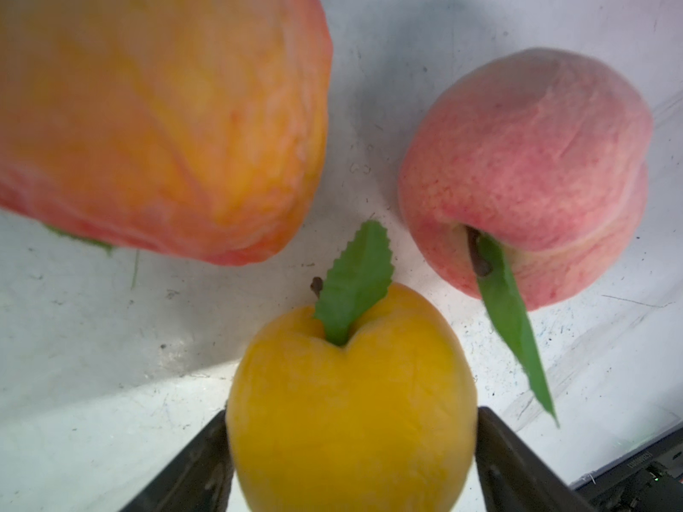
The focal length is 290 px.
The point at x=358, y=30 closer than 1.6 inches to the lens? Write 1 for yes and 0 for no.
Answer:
0
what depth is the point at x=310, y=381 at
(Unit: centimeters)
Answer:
6.9
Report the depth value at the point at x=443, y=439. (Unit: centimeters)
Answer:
6.8
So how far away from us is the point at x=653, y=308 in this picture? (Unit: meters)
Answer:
0.209
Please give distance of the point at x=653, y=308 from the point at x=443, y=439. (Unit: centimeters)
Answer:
25.2
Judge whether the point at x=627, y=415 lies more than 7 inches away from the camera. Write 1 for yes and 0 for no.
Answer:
1
